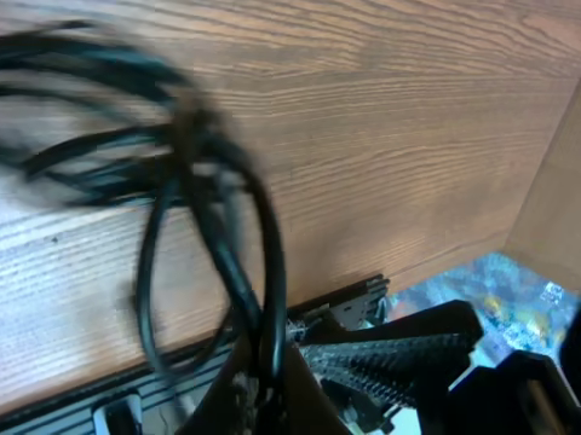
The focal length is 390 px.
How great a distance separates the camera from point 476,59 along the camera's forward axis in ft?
1.651

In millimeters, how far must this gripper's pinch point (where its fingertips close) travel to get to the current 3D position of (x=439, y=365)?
122

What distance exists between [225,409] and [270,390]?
17 millimetres

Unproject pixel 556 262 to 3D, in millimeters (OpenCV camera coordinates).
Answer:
(525, 90, 795)

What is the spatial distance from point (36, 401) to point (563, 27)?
81.4 centimetres

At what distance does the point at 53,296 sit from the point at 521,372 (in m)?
0.329

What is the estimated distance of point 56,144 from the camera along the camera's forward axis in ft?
0.873

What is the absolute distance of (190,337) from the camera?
43.3cm

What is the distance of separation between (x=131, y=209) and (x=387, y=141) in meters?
0.305

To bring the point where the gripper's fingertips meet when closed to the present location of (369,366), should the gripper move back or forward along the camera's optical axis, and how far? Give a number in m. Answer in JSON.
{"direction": "forward", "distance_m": 0.093}

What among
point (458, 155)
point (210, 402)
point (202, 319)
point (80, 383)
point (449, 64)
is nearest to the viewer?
point (210, 402)

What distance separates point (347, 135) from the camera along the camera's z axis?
1.413ft

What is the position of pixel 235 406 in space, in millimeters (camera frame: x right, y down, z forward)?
(-9, 30, 61)

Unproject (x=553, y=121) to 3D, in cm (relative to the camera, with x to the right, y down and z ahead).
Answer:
(46.9, -17.2, 71.8)

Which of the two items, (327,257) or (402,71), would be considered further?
(327,257)

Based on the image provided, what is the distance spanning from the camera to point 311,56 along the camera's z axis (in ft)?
1.171

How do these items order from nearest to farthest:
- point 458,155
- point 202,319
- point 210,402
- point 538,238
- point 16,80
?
point 210,402, point 16,80, point 202,319, point 458,155, point 538,238

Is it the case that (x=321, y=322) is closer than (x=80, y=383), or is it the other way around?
(x=80, y=383)

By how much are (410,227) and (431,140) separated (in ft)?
0.451

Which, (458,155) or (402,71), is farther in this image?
(458,155)

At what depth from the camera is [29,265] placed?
0.962ft

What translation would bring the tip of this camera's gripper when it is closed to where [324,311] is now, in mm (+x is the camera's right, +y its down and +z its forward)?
(50, 89, 422)

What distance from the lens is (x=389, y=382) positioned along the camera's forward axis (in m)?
0.195

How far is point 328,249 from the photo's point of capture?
0.504m

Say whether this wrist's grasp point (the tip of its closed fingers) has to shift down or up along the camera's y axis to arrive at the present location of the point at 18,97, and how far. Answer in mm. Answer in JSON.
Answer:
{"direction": "up", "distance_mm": 111}

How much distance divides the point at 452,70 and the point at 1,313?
52.8 cm

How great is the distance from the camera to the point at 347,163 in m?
0.451
